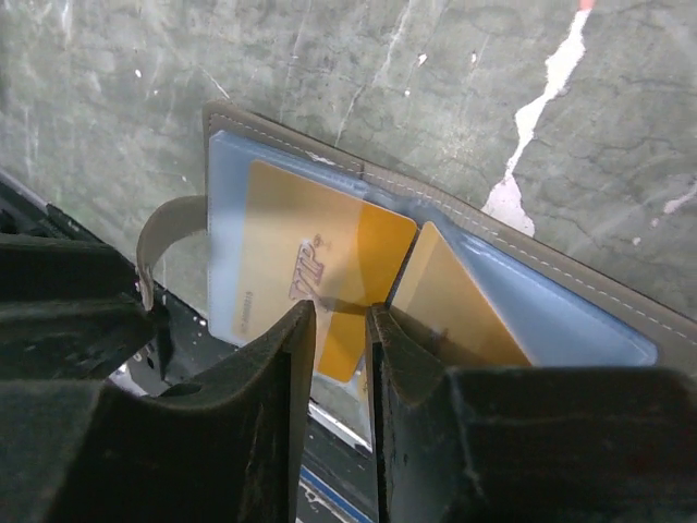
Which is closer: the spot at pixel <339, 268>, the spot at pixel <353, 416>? The spot at pixel <339, 268> is closer to the camera.
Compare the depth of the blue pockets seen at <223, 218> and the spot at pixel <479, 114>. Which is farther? The blue pockets seen at <223, 218>, by depth.
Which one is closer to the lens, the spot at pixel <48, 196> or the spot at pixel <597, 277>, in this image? The spot at pixel <597, 277>, I think.
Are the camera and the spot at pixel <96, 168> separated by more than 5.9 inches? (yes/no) yes
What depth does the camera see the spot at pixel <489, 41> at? The depth is 3.9 inches.
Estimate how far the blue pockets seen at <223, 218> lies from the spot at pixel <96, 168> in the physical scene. Straight line: 4.8 inches.
